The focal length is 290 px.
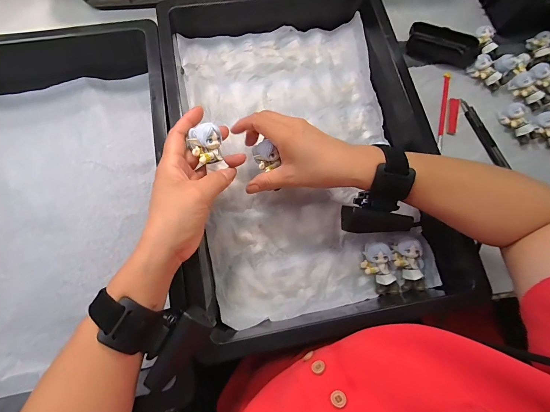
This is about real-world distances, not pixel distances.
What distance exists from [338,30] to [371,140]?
19.2 centimetres

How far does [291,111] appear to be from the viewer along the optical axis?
41.5 cm

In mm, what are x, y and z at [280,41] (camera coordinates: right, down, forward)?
(8, -259, 444)

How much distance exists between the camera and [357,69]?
44.7 centimetres

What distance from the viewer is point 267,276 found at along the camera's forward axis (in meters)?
0.357

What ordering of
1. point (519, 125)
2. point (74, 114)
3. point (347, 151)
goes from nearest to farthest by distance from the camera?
point (347, 151)
point (74, 114)
point (519, 125)

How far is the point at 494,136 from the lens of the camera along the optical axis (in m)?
0.463

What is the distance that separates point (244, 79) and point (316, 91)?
111 mm

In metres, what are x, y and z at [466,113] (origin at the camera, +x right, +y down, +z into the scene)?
(0.303, -0.149, 0.476)

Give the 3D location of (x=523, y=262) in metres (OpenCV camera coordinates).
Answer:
(0.235, 0.053, 0.294)

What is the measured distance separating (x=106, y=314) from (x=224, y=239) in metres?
0.162

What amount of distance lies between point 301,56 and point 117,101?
290 millimetres

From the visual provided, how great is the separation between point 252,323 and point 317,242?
0.127 meters

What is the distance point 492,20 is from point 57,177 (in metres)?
0.737

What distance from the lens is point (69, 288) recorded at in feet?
1.114

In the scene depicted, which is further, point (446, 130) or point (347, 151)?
point (446, 130)

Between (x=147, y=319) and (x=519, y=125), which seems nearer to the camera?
(x=147, y=319)

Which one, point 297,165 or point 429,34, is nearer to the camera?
point 297,165

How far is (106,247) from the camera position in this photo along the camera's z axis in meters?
0.352

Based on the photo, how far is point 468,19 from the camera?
53.6 cm

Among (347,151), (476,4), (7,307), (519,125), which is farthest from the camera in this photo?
(476,4)

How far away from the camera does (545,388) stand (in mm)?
181

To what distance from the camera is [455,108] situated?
1.571ft
